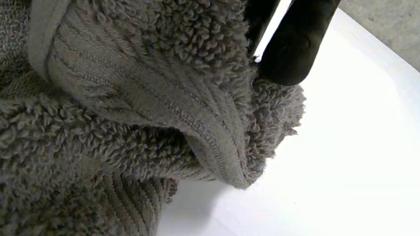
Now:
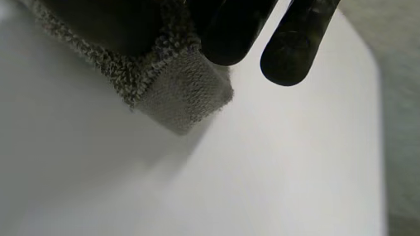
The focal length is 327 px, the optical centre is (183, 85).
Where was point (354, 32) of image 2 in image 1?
[403, 61]
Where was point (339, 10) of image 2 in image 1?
[381, 42]
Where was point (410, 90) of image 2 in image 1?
out of view
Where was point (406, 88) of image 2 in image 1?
out of view
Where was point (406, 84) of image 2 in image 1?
out of view
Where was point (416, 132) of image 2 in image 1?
out of view
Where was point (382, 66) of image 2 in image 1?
out of view
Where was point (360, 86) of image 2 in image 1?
out of view
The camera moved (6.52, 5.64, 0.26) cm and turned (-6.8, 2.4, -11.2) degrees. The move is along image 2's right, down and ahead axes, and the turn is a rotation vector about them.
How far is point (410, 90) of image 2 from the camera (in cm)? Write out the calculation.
In image 1: out of view, so can't triangulate
Estimated depth ≈ 58.6 cm
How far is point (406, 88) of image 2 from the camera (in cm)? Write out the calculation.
In image 1: out of view, so can't triangulate
Estimated depth ≈ 58.7 cm
